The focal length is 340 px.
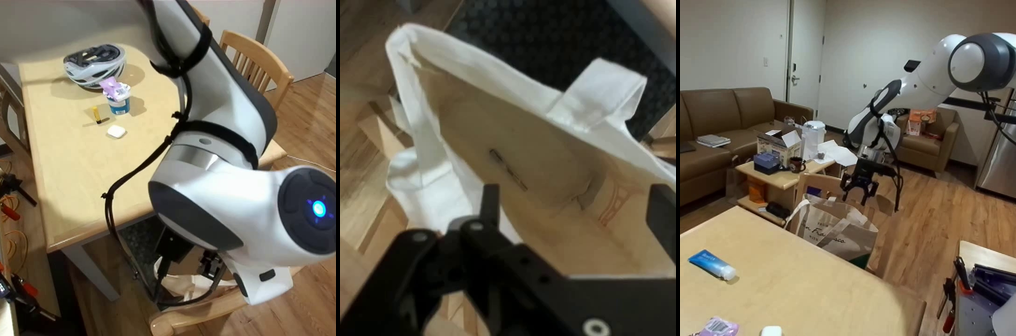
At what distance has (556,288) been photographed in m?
0.082

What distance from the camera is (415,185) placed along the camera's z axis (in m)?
0.223

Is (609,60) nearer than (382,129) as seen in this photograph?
No

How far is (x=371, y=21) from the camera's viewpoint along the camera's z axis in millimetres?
956

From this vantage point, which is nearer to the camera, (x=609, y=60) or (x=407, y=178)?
(x=407, y=178)

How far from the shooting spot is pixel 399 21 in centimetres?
97.1

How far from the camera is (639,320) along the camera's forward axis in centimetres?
8.1

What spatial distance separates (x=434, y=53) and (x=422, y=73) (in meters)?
0.021

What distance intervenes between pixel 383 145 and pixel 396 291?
37.8 cm

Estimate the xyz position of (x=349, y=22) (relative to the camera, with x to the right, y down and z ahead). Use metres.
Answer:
(-0.433, -0.396, 0.944)

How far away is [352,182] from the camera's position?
0.997 metres

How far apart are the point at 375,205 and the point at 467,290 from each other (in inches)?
38.97

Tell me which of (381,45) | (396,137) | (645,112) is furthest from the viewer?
(381,45)

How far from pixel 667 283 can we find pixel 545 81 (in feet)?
1.566

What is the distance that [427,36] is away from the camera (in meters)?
0.200

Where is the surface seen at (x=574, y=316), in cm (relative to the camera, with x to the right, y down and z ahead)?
(1.4, 3.1, 7.2)

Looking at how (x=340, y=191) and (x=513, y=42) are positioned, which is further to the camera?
(x=340, y=191)

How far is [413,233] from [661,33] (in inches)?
11.12

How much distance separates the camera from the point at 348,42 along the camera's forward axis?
0.949 metres

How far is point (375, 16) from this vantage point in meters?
0.957

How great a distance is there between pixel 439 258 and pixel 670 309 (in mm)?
69

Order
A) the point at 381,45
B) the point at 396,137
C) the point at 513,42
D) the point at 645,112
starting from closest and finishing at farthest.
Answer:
the point at 396,137, the point at 513,42, the point at 645,112, the point at 381,45

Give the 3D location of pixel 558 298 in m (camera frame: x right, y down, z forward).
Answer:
(0.012, 0.030, 0.078)
